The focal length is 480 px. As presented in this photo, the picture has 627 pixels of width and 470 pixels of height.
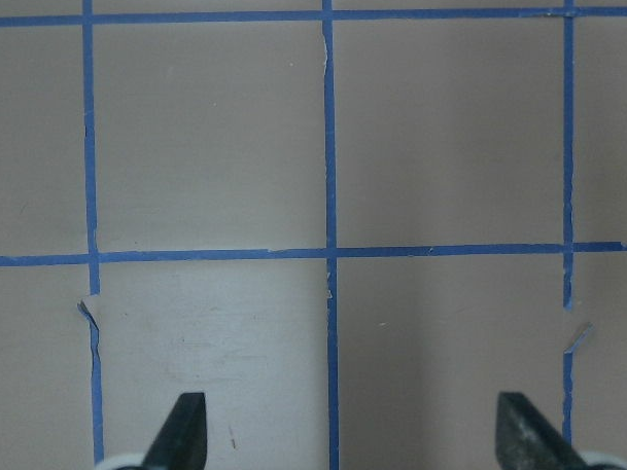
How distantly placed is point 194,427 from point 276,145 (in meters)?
0.38

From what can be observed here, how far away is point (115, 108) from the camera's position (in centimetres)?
47.5

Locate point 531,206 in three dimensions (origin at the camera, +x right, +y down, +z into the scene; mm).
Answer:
(221, -29, 486)

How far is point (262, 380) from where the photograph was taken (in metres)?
0.49

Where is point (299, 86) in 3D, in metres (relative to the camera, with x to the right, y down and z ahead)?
(-0.014, -0.148, 0.477)

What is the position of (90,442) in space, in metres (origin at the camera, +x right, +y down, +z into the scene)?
(-0.228, 0.212, 0.486)

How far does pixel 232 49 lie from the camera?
0.47 m

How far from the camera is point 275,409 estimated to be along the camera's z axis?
488 mm

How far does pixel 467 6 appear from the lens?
47.7cm

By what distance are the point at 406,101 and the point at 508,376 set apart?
0.30 m

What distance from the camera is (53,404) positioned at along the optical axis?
19.03 inches

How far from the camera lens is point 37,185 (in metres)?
0.48

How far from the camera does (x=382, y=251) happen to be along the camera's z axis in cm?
48.4

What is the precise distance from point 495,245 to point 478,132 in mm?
116

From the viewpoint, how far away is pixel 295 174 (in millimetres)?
479

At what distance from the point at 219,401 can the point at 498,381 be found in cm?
28.6

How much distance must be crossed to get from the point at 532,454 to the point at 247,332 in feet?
1.27

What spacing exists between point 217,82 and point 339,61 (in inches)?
4.85
